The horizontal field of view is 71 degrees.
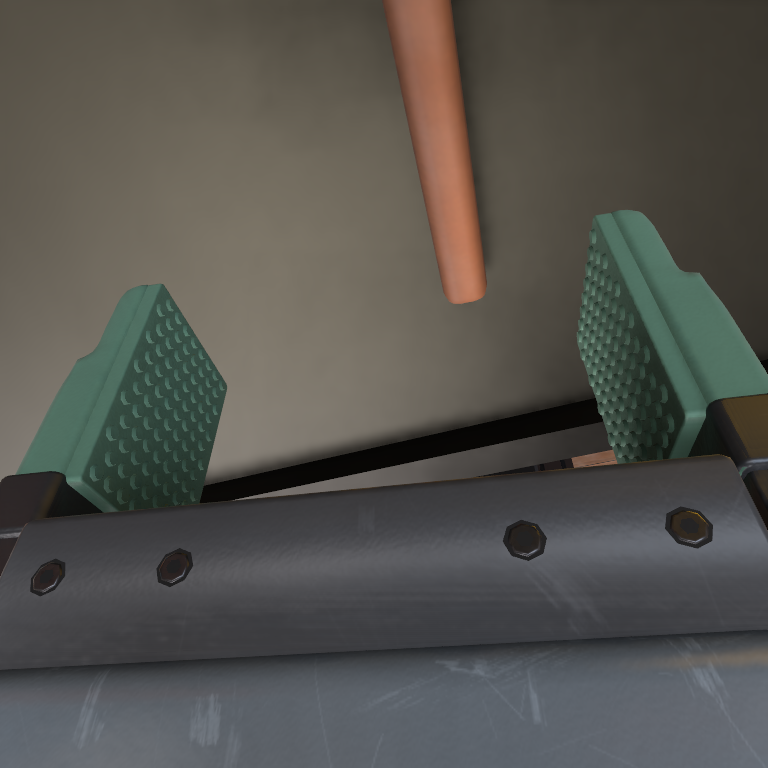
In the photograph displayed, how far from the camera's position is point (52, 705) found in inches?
2.30

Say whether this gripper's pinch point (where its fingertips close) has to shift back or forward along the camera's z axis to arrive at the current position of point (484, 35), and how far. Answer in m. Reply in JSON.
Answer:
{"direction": "forward", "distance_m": 0.029}

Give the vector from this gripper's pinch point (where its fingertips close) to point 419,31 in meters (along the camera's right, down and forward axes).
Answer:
(0.010, -0.078, 0.014)

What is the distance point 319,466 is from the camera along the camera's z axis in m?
0.333

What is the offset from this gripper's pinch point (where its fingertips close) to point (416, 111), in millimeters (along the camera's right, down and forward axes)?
(10, -65, 31)

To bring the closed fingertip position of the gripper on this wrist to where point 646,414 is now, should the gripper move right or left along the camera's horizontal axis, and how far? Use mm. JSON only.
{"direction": "right", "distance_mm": 46}

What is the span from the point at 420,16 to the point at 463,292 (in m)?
0.097

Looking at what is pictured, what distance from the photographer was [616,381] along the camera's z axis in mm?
106

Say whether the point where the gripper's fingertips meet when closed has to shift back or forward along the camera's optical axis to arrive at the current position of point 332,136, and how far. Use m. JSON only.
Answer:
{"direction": "forward", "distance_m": 0.051}

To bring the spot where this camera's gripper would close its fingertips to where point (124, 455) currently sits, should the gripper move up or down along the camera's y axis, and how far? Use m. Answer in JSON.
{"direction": "down", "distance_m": 0.031}

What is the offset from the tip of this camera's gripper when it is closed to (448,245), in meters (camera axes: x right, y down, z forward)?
(0.024, -0.034, 0.066)

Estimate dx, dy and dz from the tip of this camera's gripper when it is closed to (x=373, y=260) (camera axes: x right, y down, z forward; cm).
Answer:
(-0.4, -3.4, 9.0)

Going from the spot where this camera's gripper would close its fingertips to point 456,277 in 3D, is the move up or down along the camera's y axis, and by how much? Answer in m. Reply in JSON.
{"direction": "up", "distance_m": 0.024}

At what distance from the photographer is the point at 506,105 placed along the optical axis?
17.4cm

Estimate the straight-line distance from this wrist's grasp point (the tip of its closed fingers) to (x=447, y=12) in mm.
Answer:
85

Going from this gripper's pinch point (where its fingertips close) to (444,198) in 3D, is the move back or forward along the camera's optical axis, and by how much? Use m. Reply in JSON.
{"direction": "forward", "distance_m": 0.052}

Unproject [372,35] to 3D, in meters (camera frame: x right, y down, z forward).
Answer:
(-0.003, -0.104, 0.159)

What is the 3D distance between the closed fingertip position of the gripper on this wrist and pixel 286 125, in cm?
9.0
